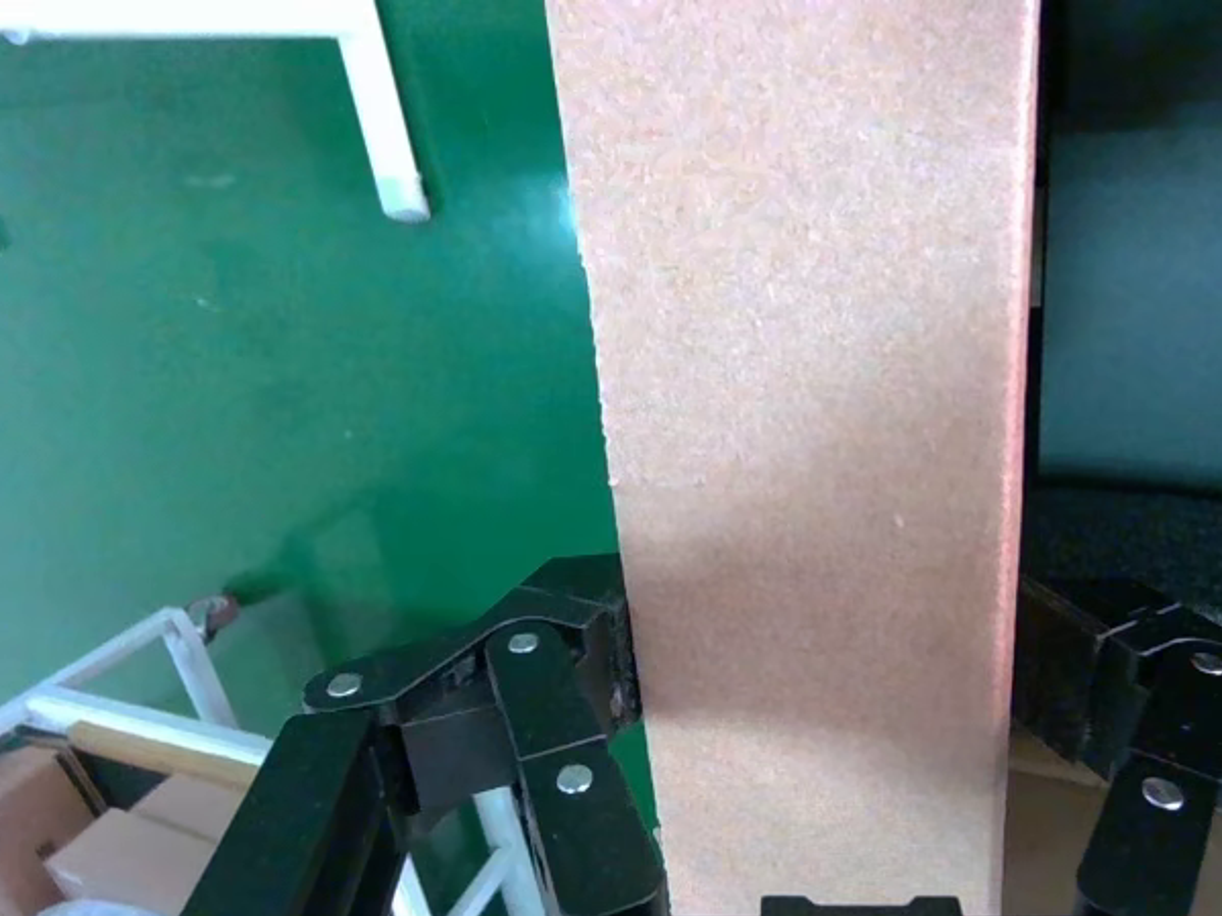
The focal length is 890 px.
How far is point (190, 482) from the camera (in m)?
1.441
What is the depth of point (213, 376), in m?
1.281
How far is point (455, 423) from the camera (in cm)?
116.1
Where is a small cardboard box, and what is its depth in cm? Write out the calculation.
Position in the image: (135, 861)
Endpoints: (114, 901), (144, 818)
Span in the image = √((144 - 114)² + (901 - 818)²) = 88 px
Actual span ≈ 10.4 cm
Depth = focal length · actual span / span in the image = 890 · 10.4 / 88 = 105.2 cm
